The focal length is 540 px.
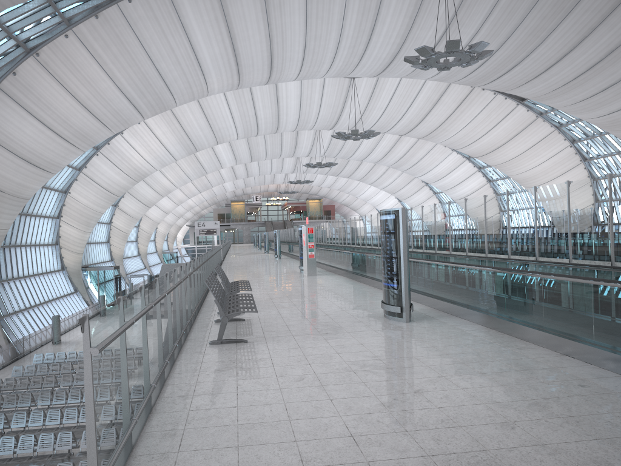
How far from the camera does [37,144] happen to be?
1113 inches

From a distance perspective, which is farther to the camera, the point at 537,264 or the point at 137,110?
the point at 137,110

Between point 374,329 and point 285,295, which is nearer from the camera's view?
point 374,329

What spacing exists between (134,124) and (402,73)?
17.6m

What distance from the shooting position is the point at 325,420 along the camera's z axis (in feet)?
14.1

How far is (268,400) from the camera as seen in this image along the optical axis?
4.89 meters

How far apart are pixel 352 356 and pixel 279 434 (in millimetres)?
2583

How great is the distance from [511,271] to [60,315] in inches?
1621

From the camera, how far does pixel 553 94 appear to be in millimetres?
36191

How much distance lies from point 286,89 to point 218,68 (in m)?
15.0

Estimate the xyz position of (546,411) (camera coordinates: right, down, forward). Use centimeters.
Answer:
(189, 143, 432)

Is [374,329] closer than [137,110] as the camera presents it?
Yes

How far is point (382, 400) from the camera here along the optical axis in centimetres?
475

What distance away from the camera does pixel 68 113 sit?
91.6 feet

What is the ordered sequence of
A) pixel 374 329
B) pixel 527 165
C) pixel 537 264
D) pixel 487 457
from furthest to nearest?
pixel 527 165 > pixel 537 264 > pixel 374 329 > pixel 487 457

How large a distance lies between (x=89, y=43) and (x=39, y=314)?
21279 millimetres

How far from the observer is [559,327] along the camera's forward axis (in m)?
6.46

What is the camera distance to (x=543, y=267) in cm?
895

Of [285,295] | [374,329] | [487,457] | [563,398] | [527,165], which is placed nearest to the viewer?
[487,457]

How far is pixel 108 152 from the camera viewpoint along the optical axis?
43903 mm

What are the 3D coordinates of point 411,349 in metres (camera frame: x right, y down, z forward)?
(1.27, 1.47, 6.75)

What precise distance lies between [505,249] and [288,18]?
822 inches

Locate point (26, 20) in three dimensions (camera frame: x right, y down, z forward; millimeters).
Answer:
(-11679, -8756, 22154)
